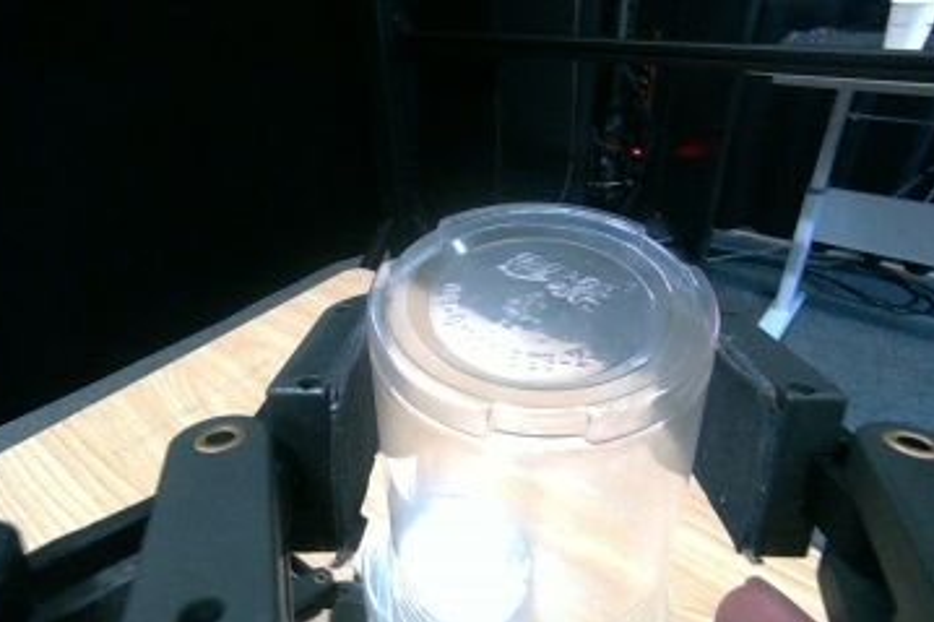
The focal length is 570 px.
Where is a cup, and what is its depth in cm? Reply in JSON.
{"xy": [542, 318], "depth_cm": 8.3}
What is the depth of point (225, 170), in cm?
116.9
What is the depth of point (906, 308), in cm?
166.7
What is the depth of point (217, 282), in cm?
123.7
